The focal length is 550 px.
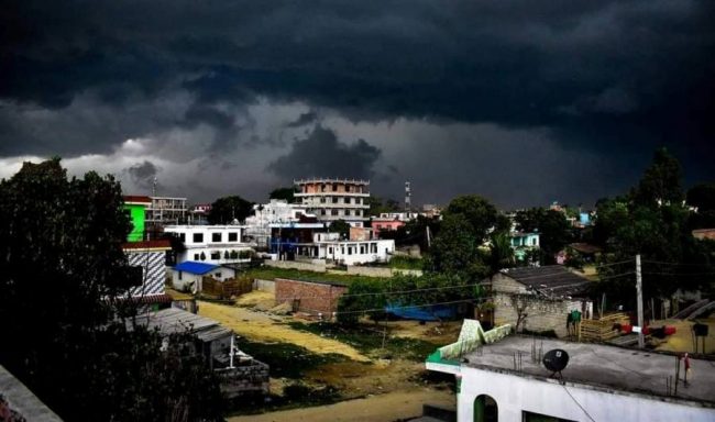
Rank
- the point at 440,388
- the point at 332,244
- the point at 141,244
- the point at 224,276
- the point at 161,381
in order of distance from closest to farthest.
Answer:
the point at 161,381 → the point at 440,388 → the point at 141,244 → the point at 224,276 → the point at 332,244

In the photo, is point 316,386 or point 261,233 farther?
point 261,233

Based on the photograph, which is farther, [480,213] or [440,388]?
[480,213]

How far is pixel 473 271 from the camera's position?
137 ft

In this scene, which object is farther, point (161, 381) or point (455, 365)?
point (455, 365)

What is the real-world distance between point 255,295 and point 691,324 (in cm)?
3464

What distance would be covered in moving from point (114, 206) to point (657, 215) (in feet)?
120

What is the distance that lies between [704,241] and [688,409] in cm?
3972

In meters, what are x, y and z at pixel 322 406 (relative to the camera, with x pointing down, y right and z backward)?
(7.88, -1.40, -22.20)

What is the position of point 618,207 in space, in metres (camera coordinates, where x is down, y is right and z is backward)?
(-0.47, 31.78, -66.94)

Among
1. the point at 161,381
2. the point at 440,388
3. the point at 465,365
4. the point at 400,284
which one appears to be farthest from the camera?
the point at 400,284

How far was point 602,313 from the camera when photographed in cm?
3441

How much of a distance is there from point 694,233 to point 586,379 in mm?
67012

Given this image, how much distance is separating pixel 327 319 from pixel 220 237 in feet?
98.1

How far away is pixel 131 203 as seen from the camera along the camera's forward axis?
34.7 m

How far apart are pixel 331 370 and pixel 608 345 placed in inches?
558

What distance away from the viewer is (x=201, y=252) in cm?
6481

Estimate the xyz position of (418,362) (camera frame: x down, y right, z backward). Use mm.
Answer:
(8045, 3247, -29266)

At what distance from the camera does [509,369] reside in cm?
1369

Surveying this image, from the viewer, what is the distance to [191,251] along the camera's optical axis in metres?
64.4

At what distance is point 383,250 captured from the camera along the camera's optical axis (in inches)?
2940

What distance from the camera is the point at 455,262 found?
4562 cm

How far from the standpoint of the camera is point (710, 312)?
126 ft
